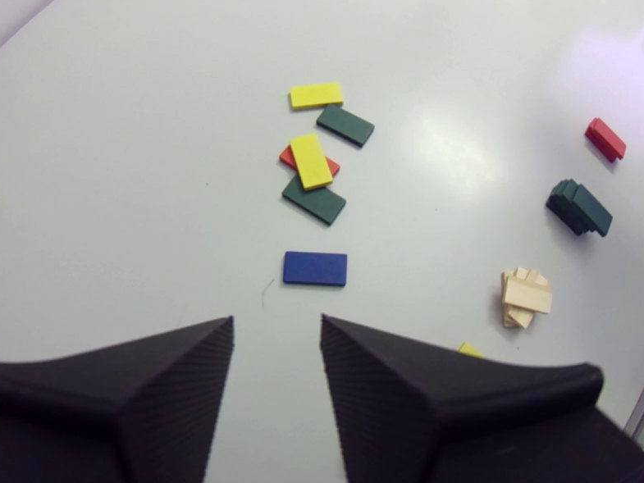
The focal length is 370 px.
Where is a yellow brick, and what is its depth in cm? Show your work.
Location: (317, 95)
Edges: (290, 98), (340, 93)
Size in the image = √((340 - 290)² + (98 - 93)²) = 50 px
Real size ≈ 4.1 cm
Depth = focal length × real size / size in the image = 370 × 4.1 / 50 = 30.3 cm
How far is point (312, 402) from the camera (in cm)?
22.0
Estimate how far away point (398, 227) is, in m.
0.251
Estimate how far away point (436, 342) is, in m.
0.222
